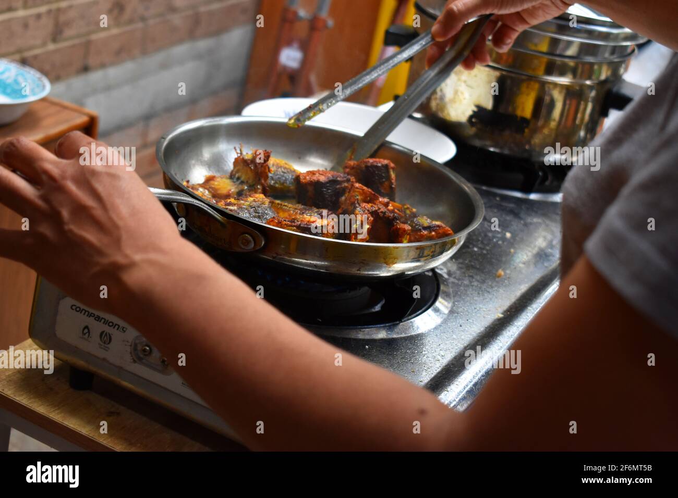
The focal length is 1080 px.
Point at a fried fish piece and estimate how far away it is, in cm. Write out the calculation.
Pixel: (303, 220)
Edge pixels: (271, 207), (337, 230)
Size in pixels = √((337 - 271)² + (230 - 207)²) = 70 px
Physical size ≈ 5.4 cm
Depth = focal length × physical size / size in pixels = 1080 × 5.4 / 70 = 83.3 cm
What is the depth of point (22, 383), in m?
0.801
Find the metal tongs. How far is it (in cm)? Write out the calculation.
Pixel: (407, 97)
Edge pixels: (291, 126), (491, 16)
Size in pixels = √((491 - 291)² + (126 - 16)²) = 228 px
Physical size ≈ 20.5 cm
Depth = focal length × physical size / size in pixels = 1080 × 20.5 / 228 = 97.1 cm
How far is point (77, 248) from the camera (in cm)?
65.4
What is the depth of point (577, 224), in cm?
65.1
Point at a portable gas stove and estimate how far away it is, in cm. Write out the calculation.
Pixel: (352, 310)
Edge pixels: (59, 358), (555, 277)
Size in pixels = √((555 - 59)² + (358 - 277)²) = 503 px
Physical size ≈ 39.7 cm
Depth = focal length × physical size / size in pixels = 1080 × 39.7 / 503 = 85.2 cm
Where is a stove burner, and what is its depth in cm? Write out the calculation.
Pixel: (329, 292)
Edge pixels: (183, 235), (425, 310)
Size in pixels = √((425 - 183)² + (310 - 235)²) = 253 px
Physical size ≈ 20.0 cm
Depth = focal length × physical size / size in pixels = 1080 × 20.0 / 253 = 85.4 cm
